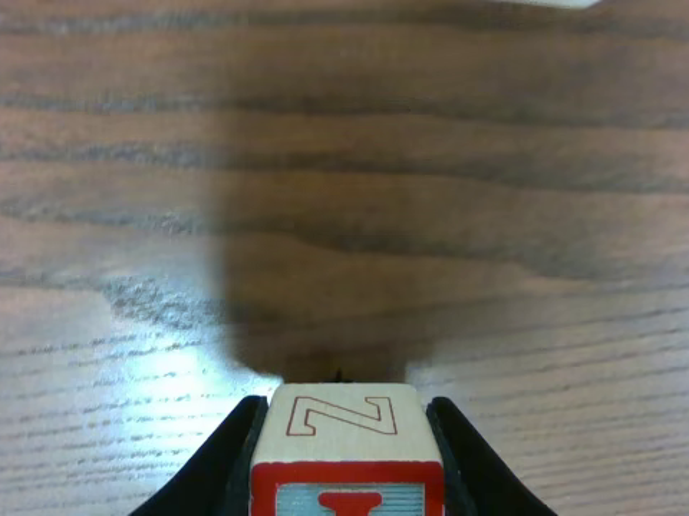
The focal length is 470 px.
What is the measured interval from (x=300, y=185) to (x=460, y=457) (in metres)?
0.060

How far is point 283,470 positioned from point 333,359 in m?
0.040

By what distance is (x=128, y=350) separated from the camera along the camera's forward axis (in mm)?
105

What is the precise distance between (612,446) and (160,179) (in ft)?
0.418

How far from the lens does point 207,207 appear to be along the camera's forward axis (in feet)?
0.324

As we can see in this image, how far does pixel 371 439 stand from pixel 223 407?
0.158 ft

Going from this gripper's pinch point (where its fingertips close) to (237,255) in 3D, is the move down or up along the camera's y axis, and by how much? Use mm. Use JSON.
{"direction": "up", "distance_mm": 34}

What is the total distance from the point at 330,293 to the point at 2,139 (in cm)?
7.4

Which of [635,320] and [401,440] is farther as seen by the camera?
[635,320]

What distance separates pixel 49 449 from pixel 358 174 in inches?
3.85

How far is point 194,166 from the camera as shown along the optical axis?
97 millimetres

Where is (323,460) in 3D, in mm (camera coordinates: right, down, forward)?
(-3, 31, 70)

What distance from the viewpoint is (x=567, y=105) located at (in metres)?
0.098

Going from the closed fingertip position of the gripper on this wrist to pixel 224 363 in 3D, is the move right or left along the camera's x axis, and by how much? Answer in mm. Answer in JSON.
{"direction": "left", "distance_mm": 27}

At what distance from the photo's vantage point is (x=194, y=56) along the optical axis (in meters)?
0.091

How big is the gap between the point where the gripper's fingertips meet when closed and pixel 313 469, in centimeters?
2.5

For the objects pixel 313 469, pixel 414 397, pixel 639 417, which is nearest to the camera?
pixel 313 469

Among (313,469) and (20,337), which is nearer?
(313,469)

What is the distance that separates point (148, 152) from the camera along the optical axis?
95mm

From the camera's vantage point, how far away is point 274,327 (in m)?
0.106

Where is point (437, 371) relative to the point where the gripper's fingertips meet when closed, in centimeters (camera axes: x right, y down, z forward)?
(2.3, -0.7, 1.6)

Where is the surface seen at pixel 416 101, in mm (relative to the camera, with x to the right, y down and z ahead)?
(15, -32, 96)

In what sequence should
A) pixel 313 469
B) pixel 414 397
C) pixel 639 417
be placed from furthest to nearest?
pixel 639 417 → pixel 414 397 → pixel 313 469

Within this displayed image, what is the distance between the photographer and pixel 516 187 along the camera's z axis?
0.102m

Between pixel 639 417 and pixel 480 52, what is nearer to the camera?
pixel 480 52

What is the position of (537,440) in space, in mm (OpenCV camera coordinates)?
(49, 46, 117)

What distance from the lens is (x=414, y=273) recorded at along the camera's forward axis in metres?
0.105
